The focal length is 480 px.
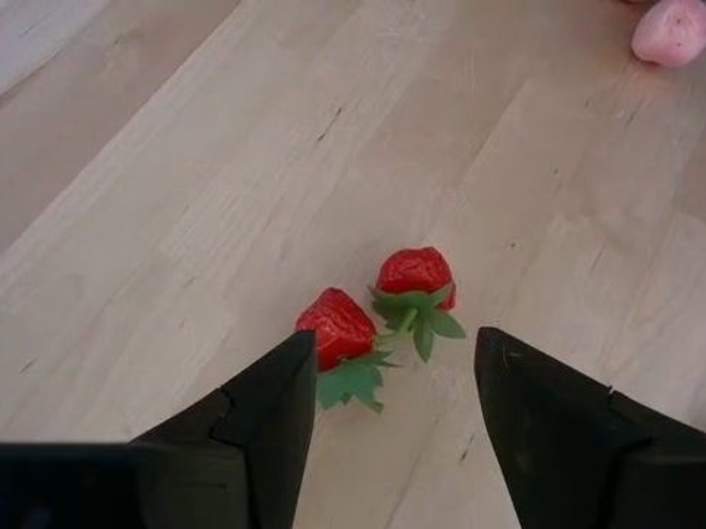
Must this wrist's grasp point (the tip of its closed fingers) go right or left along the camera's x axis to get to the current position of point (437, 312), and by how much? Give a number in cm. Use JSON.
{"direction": "right", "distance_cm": 2.4}

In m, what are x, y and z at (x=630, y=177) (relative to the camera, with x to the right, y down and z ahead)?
(0.139, -0.044, 0.241)

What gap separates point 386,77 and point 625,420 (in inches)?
8.06

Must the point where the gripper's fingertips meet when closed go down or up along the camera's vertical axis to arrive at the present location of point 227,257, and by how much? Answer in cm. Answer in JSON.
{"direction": "up", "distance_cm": 2.3}

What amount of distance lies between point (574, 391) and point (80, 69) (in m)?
0.23

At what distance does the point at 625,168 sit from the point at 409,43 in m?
0.13

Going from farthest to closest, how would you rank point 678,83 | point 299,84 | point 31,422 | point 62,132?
point 678,83 → point 299,84 → point 62,132 → point 31,422

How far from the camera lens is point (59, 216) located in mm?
190

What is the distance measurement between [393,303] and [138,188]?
4.61 inches

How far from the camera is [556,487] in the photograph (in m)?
0.06

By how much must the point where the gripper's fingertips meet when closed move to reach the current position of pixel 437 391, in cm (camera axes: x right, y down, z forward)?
(2.7, 3.2, 8.7)

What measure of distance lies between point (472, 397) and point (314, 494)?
0.11 meters

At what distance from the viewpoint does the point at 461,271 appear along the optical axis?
0.698 feet

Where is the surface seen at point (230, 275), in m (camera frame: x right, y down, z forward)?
(-0.051, 0.005, 0.195)

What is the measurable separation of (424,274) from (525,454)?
0.11 metres

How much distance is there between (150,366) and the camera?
181mm

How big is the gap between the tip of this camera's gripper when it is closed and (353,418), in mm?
89

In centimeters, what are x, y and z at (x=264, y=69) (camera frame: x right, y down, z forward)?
(-4.2, -9.2, 22.4)

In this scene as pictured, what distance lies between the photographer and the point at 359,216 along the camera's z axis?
21.2 centimetres

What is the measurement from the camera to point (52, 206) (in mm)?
191

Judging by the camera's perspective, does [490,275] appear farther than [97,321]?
Yes

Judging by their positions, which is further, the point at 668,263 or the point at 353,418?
the point at 668,263

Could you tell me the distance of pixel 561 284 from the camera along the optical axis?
0.22m

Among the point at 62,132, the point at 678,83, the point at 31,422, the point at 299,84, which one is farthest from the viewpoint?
the point at 678,83

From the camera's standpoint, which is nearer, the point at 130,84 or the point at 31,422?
the point at 31,422

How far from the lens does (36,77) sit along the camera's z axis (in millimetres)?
205

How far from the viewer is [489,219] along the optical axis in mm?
222
